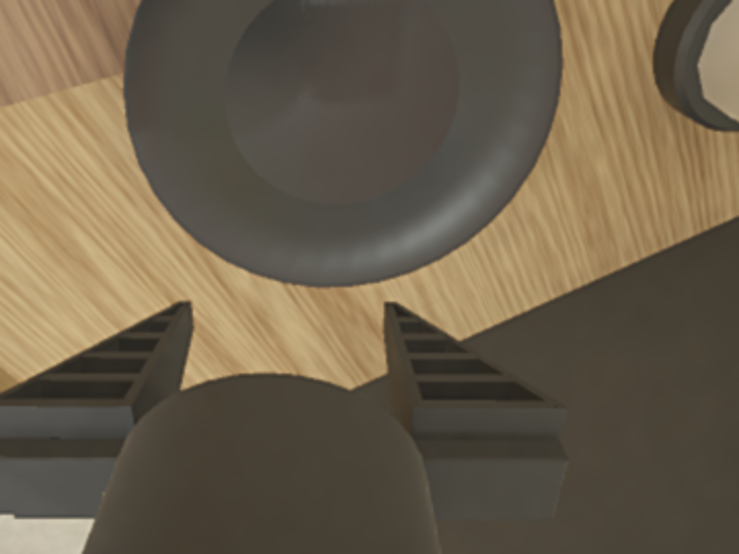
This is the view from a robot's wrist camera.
The depth offset of point <325, 226> relative to the plate @ <343, 72> is 4 centimeters.
Looking at point <370, 5> and point <657, 105>, what sits nearer the lens is point <370, 5>.
Of the two, point <534, 142> and point <222, 17>, the farther is point <534, 142>.
From the lens, point <222, 204> is about 29 centimeters away.
Looking through the camera, point <514, 550> is about 34 centimeters away.
Straight-line distance, point <514, 550> to the plate @ <343, 72>: 27 centimeters.
